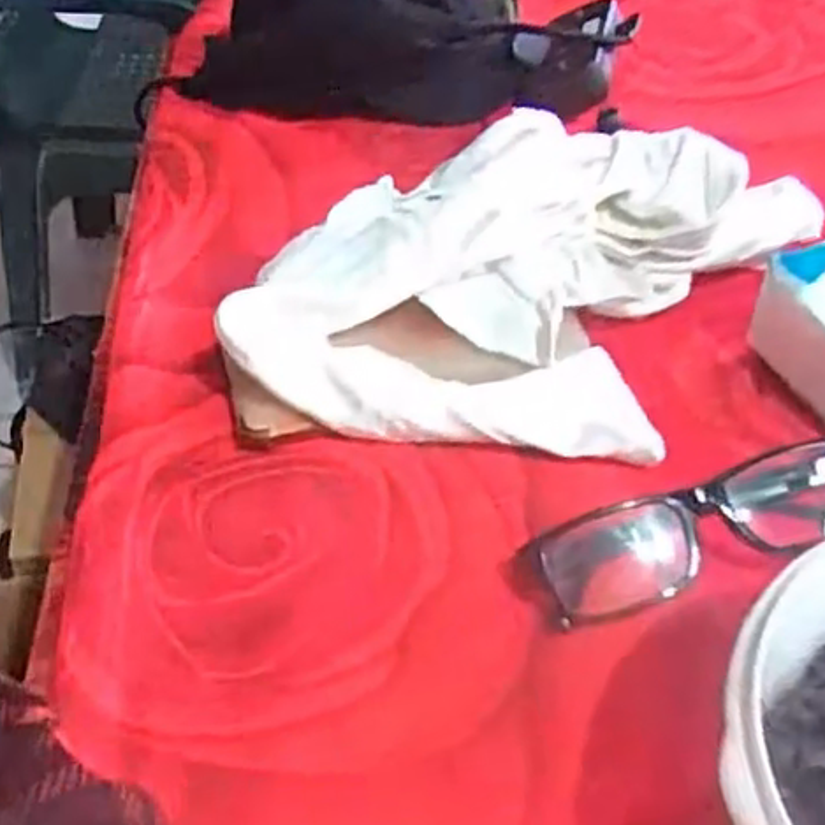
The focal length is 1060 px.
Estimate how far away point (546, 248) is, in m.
0.45
